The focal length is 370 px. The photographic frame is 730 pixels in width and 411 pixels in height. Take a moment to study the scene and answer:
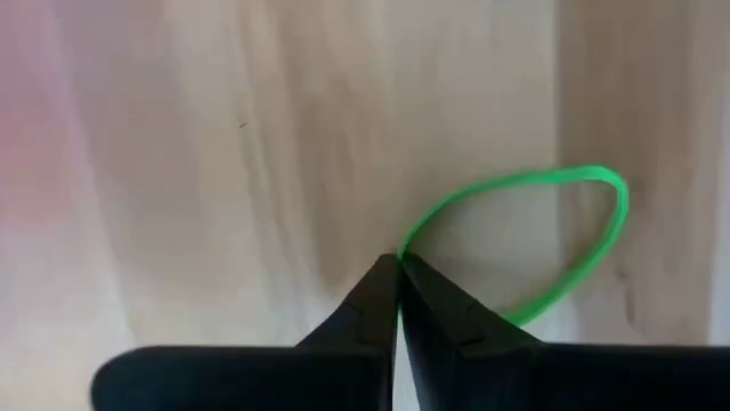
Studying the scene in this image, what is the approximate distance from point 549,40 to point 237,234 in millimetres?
101

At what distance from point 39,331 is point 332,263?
10.1 centimetres

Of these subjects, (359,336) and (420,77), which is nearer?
(359,336)

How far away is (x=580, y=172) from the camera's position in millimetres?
100

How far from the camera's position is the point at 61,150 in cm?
10.8

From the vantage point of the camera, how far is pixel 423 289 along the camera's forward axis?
8.1 centimetres

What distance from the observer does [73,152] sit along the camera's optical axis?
4.24 inches

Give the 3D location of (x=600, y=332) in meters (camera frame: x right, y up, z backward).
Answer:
(0.070, -0.037, -0.110)

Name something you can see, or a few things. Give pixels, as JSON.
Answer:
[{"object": "green rubber band", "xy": [548, 233]}]

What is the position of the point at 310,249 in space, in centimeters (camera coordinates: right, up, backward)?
(-1.7, -1.2, -11.0)

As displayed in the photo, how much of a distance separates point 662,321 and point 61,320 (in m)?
0.188

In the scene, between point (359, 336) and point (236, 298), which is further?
point (236, 298)

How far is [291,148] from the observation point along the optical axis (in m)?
0.104

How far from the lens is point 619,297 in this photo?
4.22 inches

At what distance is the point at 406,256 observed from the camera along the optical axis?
0.343 feet

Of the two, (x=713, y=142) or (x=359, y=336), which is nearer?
(x=359, y=336)

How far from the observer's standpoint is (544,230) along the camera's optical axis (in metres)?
0.105

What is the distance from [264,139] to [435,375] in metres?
0.074
